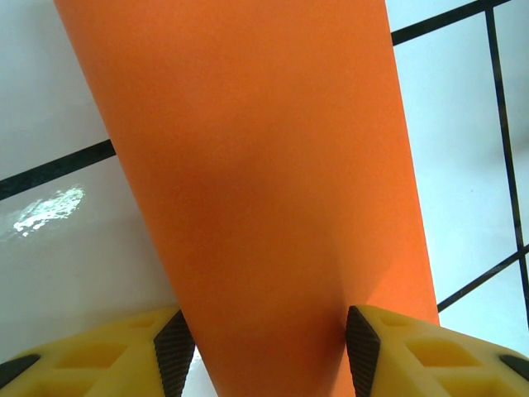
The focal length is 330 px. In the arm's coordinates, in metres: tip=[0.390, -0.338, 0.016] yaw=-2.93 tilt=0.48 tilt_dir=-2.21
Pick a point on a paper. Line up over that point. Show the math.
Paper: at (248, 165)
Spot straight below the gripper: (267, 319)
Offset right in the image ~ -0.007 m
Offset up in the image ~ 0.044 m
Image right, in the arm's axes = (cos(yaw), sin(yaw)) = (cos(-2.93), sin(-2.93)) = (-0.978, -0.210)
Image up, in the arm's axes = (-sin(yaw), cos(yaw)) = (0.210, -0.978)
Move = offset right * image right + offset up * image up = -0.007 * (-0.978, -0.210) + 0.044 * (0.210, -0.978) = (0.016, -0.042) m
Target = tip + move = (0.390, -0.338) + (0.016, -0.042) = (0.406, -0.380) m
Length of the move = sqrt(0.016**2 + (-0.042)**2) = 0.045 m
Lined up before moving (within 0.02 m)? 0.045 >= 0.02, so no
